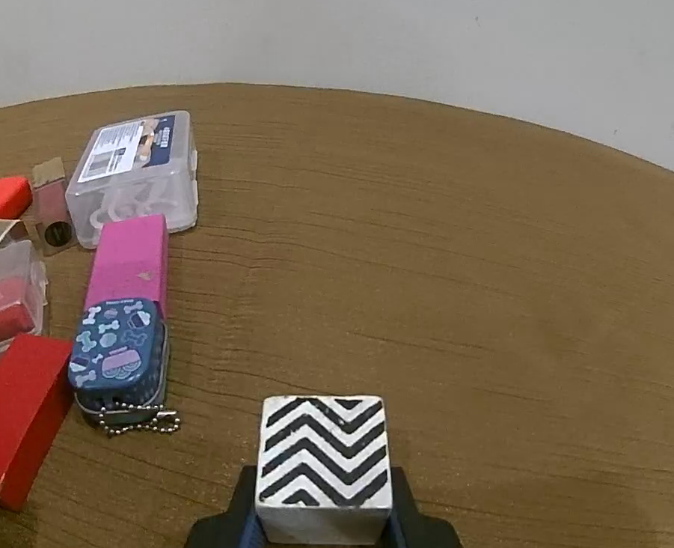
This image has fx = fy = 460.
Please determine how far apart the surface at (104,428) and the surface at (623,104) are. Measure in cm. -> 41.3 centimetres
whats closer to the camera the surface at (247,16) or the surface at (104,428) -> The surface at (104,428)
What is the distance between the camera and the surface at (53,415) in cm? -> 11.8 centimetres
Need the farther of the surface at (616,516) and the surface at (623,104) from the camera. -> The surface at (623,104)
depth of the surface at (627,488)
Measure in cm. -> 11.2 centimetres
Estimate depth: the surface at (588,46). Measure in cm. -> 29.2 centimetres
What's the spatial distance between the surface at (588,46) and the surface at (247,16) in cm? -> 27.3 centimetres
